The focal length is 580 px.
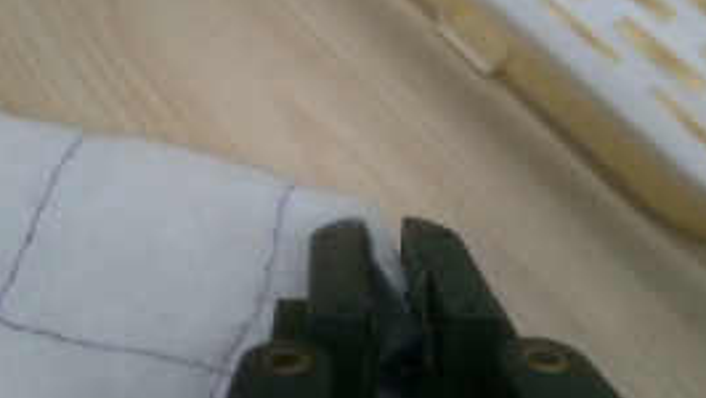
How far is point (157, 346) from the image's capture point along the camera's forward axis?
112 millimetres

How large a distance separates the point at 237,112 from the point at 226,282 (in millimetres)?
40

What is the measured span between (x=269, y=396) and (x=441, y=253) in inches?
1.45

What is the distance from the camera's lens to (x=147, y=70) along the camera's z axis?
0.136 m

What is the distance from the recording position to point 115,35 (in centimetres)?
13.9

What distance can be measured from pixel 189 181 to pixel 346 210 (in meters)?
0.035

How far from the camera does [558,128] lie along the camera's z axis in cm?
13.1

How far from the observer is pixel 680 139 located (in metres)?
0.116

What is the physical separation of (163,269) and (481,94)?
8.1cm

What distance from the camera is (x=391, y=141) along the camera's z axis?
130 millimetres

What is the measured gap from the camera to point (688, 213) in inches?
4.63

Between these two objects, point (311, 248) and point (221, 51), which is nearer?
point (311, 248)

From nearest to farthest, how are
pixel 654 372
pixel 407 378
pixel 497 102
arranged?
pixel 407 378, pixel 654 372, pixel 497 102

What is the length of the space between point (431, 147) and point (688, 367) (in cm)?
6.7

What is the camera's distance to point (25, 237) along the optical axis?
0.120 m

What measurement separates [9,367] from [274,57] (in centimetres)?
8.8

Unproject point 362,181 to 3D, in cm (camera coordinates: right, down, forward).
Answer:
(0.2, -0.4, 12.6)

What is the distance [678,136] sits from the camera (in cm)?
11.6

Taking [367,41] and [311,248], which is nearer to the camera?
[311,248]

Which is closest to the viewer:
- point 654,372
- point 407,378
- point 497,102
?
point 407,378

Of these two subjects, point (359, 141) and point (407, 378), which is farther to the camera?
point (359, 141)

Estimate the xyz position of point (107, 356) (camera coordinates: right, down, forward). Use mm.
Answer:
(-49, 32, 111)

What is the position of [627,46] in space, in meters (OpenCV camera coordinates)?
(0.058, -0.032, 0.126)
